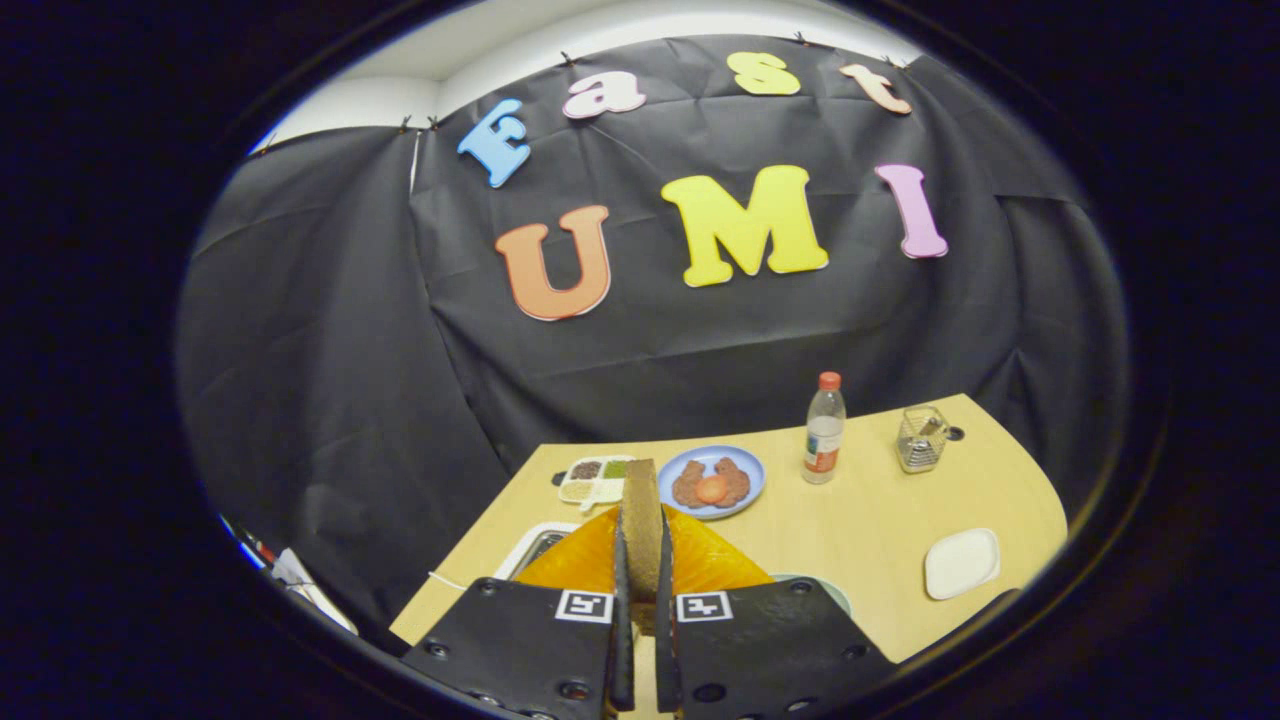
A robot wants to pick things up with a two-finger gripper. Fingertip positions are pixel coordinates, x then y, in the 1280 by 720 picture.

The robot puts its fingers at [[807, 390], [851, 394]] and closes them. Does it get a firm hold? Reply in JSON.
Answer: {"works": true}

